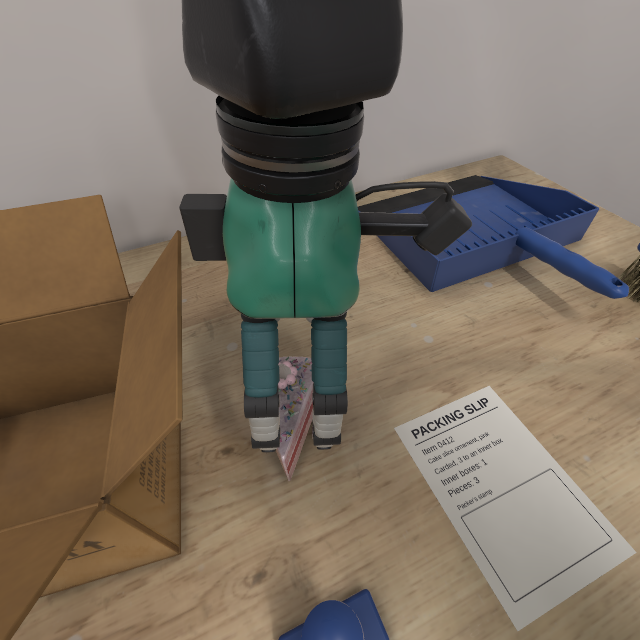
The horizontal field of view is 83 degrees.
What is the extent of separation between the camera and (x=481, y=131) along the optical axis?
627 mm

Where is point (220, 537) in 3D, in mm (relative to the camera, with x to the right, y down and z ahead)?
(-74, 161, 265)

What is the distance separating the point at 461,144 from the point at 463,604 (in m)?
0.653

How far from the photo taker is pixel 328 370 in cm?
18.5

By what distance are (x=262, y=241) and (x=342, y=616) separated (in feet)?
0.598

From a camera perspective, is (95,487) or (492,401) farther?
(492,401)

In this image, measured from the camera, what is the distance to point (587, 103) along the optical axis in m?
0.681

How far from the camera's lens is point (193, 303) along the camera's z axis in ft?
1.428

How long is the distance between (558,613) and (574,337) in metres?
0.253

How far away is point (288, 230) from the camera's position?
0.484 feet

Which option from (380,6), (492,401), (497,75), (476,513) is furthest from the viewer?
(497,75)

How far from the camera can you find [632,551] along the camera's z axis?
249 millimetres

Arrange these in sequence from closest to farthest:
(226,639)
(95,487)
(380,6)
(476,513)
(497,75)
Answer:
(380,6) → (226,639) → (476,513) → (95,487) → (497,75)

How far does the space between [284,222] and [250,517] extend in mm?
232

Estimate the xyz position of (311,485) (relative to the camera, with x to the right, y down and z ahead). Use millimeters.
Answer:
(-7, 133, 287)

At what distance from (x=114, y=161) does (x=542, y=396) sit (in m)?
0.541

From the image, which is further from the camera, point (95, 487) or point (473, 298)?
point (473, 298)

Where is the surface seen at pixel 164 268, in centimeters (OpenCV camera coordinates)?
(-10.2, -3.4, 23.5)

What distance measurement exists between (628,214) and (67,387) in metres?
1.376

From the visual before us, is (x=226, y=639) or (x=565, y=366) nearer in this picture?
(x=226, y=639)

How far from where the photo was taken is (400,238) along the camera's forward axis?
0.456 m

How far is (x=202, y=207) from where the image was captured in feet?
0.548

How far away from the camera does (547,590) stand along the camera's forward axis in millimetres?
236
